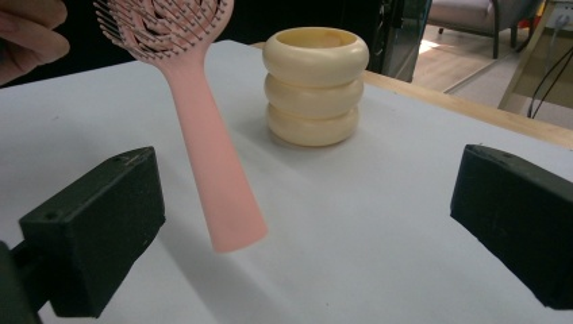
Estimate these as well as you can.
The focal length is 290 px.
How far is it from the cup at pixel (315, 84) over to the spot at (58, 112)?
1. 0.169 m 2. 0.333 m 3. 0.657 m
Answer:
2. 0.333 m
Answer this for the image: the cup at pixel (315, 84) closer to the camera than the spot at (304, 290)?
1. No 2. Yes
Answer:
1. No
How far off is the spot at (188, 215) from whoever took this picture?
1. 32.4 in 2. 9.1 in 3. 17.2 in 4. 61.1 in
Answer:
2. 9.1 in
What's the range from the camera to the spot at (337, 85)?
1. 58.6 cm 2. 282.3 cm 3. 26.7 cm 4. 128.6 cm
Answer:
3. 26.7 cm
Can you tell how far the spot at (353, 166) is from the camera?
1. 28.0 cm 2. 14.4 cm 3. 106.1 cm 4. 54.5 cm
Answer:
1. 28.0 cm
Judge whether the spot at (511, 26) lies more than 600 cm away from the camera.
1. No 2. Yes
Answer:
1. No
